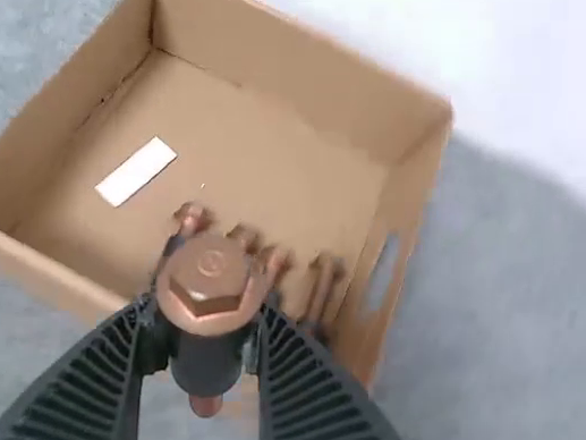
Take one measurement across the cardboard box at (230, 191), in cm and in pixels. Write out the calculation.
Actual span ~ 19.9 cm
Edges: (37, 94), (402, 277)
Apparent span = sqrt((402 - 37)**2 + (277 - 94)**2) = 408 px
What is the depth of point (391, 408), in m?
0.286
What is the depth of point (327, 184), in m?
0.336
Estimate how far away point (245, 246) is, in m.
0.285
